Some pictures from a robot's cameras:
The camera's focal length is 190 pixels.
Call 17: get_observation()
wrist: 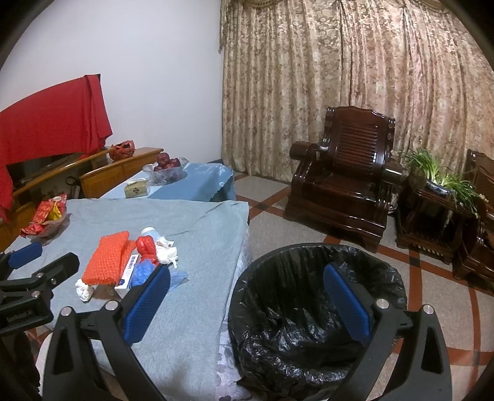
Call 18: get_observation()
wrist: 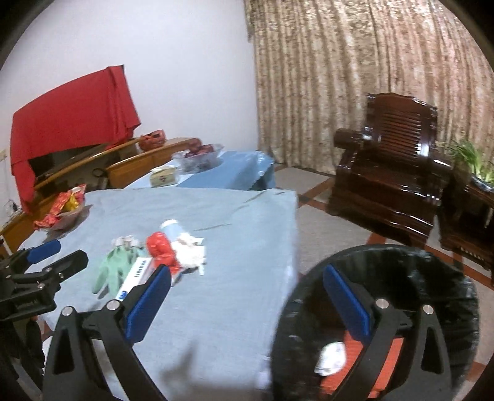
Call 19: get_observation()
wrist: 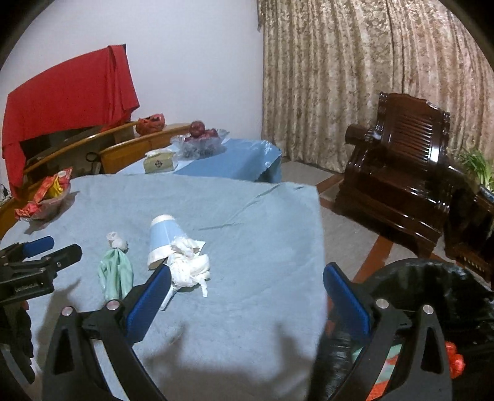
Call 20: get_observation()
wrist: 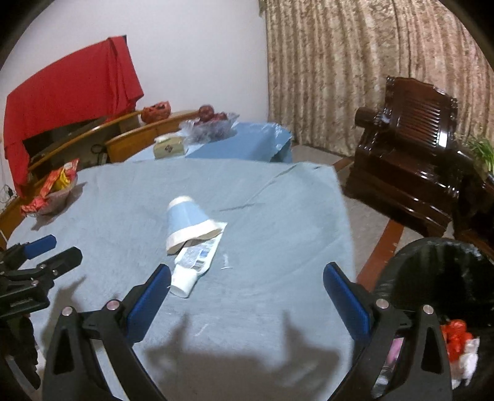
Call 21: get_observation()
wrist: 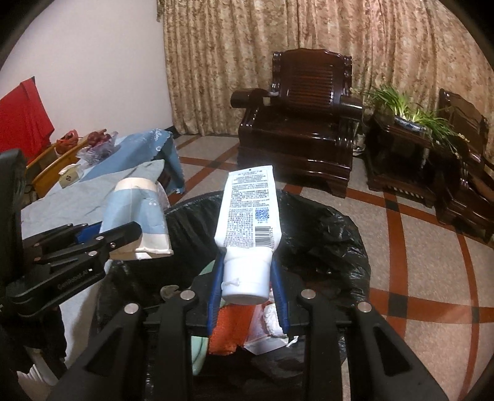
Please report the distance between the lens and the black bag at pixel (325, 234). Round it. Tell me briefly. Around 23 cm.
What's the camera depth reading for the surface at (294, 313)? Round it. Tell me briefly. Maybe 7 cm.
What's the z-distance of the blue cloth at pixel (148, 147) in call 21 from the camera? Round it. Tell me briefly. Around 86 cm.
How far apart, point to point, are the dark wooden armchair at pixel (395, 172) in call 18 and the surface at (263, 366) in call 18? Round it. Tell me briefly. Roughly 151 cm in a straight line.
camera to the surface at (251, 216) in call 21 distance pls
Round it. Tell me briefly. I'd say 14 cm.
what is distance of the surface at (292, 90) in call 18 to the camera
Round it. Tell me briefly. The depth is 192 cm.
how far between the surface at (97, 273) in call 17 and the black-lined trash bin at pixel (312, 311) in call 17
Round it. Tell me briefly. I get 48 cm.
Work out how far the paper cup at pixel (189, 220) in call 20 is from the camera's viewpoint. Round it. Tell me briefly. Its depth is about 26 cm.
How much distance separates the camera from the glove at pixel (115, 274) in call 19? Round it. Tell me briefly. I'd estimate 22 cm.
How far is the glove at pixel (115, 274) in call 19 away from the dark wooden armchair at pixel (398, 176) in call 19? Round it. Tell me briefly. ~149 cm
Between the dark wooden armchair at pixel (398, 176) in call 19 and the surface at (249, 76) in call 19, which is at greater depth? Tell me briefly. The surface at (249, 76) in call 19 is the farther one.
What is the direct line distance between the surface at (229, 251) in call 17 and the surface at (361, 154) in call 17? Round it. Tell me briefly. 162 cm or so.
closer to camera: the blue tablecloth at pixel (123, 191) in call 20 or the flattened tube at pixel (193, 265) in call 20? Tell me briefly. The flattened tube.
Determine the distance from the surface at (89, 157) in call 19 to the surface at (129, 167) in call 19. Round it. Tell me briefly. The distance is about 93 cm.
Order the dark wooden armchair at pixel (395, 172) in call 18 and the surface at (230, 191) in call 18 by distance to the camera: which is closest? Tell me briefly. It looks like the surface at (230, 191) in call 18 is nearer.
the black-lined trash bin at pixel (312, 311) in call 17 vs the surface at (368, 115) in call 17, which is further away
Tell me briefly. That would be the surface at (368, 115) in call 17.
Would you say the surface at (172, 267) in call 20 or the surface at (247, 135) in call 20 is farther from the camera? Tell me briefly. The surface at (247, 135) in call 20 sits farther back.
